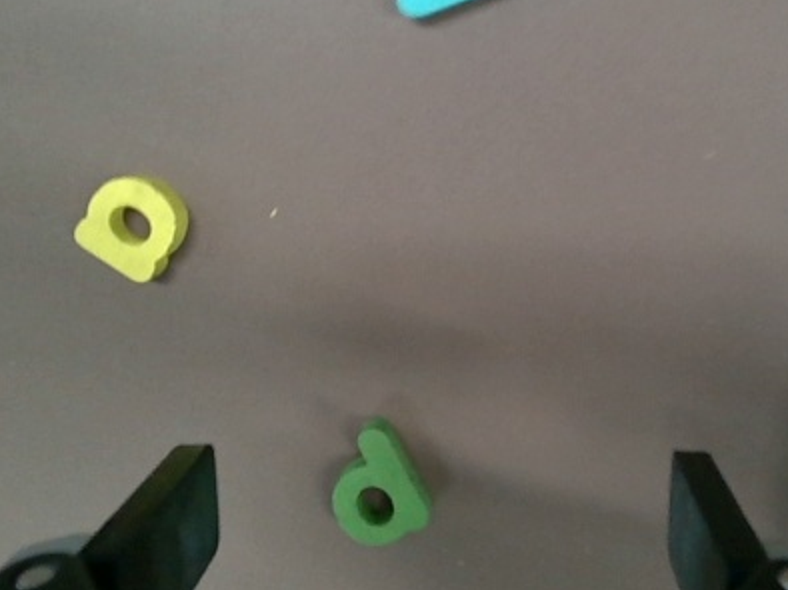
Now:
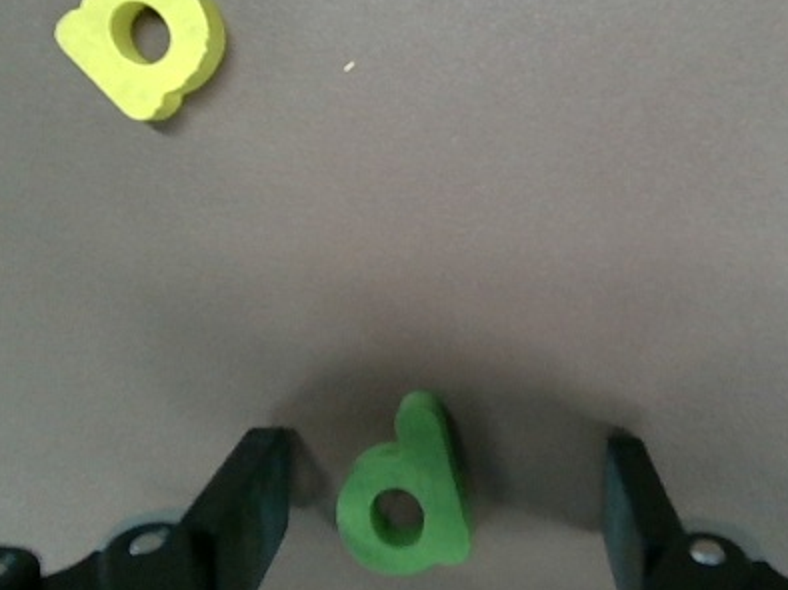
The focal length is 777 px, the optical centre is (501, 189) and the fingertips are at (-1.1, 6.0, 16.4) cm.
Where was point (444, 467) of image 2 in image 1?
[400, 470]
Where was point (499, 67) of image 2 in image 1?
[374, 190]
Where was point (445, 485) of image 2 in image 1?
[403, 481]
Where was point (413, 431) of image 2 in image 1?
[373, 449]
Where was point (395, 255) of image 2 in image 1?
[335, 331]
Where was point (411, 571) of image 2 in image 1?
[391, 539]
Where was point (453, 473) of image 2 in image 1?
[408, 473]
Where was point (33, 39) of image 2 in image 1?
[61, 242]
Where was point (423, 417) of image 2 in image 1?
[379, 440]
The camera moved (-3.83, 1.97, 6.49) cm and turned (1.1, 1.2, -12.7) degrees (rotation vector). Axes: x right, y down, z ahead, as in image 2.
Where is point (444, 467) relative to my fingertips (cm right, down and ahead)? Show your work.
Same point in image 1: (400, 470)
Lens distortion: small
Without the rotation = (400, 470) rotated by (-1.1, -1.2, 12.7) degrees = (321, 457)
Parallax in x = 321 − 444 = -123 px
Pixels from centre = 321 − 501 = -180 px
Depth = (focal length × move right − pixels from centre × move ahead) / parallax = (777 × (-3.83) − (-180) × 6.49) / (-123) = (-2975.91 − (-1168.2)) / (-123) = -1807.71 / (-123) = 14.7 cm
Right of the camera = (x − centre x) × depth / focal length = (444 − 501) × 14.7 / 777 = -1.1 cm
Down from the camera = (y − centre y) × depth / focal length = (467 − 189) × 14.7 / 777 = 5.3 cm
Offset = (right, down, depth) − fingertips = (-1.1, 5.3, 14.7) − (-1.1, 6.0, 16.4) = (0.0, -0.7, -1.7) cm
If I closed now, would that point be between the fingertips? yes
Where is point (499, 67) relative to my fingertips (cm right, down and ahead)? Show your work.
Same point in image 1: (374, 190)
Lens distortion: small
Without the rotation = (374, 190) rotated by (-1.1, -1.2, 12.7) degrees = (359, 175)
Parallax in x = 359 − 499 = -140 px
Pixels from centre = 359 − 501 = -142 px
Depth = (focal length × move right − pixels from centre × move ahead) / parallax = (777 × (-3.83) − (-142) × 6.49) / (-140) = (-2975.91 − (-921.58)) / (-140) = -2054.33 / (-140) = 14.7 cm
Right of the camera = (x − centre x) × depth / focal length = (499 − 501) × 14.7 / 777 = 0.0 cm
Down from the camera = (y − centre y) × depth / focal length = (67 − 189) × 14.7 / 777 = -2.3 cm
Offset = (right, down, depth) − fingertips = (0.0, -2.3, 14.7) − (-1.1, 6.0, 16.4) = (1.1, -8.3, -1.7) cm
If I closed now, would that point be between the fingertips? no
